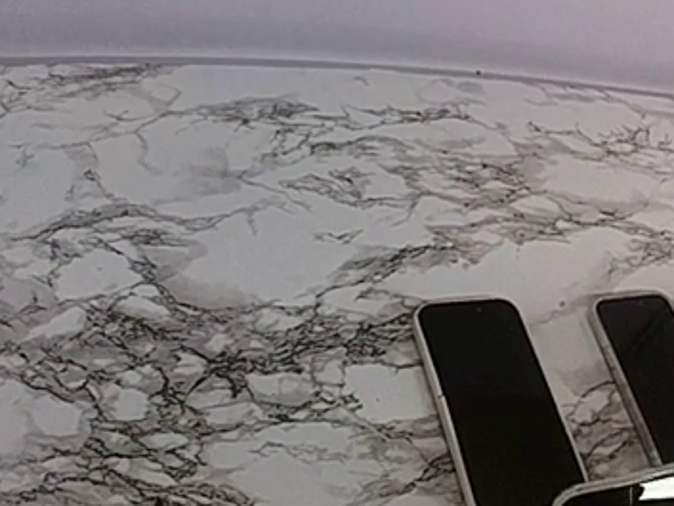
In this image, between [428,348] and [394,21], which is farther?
[394,21]

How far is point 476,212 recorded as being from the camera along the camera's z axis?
0.499 meters

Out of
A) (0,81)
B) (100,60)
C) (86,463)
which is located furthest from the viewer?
(100,60)

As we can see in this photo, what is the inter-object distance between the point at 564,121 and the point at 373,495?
1.399 feet

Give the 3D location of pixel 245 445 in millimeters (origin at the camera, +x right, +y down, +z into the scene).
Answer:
(-53, 108, 352)

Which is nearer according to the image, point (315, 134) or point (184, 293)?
point (184, 293)

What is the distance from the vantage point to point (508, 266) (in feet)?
1.526

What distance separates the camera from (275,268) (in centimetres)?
43.7

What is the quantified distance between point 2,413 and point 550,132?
1.688 feet

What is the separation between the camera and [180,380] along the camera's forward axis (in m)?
0.373

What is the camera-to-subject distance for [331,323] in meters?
0.415

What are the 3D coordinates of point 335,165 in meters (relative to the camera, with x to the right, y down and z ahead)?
(-0.002, -0.070, 0.511)

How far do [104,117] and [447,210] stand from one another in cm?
29.5

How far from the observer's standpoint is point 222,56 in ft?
2.009

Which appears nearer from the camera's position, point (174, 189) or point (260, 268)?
point (260, 268)

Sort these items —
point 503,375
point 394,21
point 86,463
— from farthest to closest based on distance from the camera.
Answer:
point 394,21 > point 503,375 > point 86,463

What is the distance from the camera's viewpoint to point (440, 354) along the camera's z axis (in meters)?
0.392

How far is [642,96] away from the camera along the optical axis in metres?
0.663

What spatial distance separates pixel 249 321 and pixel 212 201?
0.355ft

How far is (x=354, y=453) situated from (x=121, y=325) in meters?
0.163

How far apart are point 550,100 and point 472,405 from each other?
0.379m

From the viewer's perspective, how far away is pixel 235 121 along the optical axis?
52.9 cm

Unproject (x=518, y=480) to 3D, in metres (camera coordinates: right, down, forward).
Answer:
(0.100, 0.131, 0.343)
